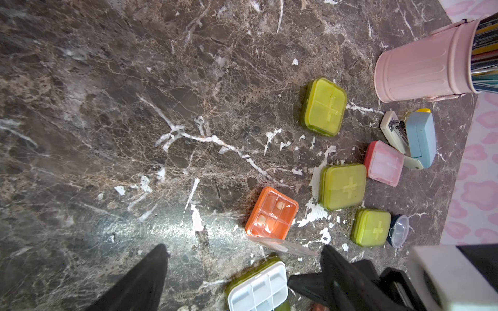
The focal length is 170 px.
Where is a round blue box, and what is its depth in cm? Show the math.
Location: (398, 231)
Opposite edges: (394, 247), (402, 214)
Apparent size = sqrt((402 - 394)**2 + (247 - 214)**2) = 34 px
Physical size ~ 7.4 cm
Depth = focal length * physical size / apparent size = 170 * 7.4 / 34 = 37.0 cm
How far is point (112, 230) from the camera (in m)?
0.17
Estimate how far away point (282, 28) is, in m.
0.23
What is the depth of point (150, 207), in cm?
18.8
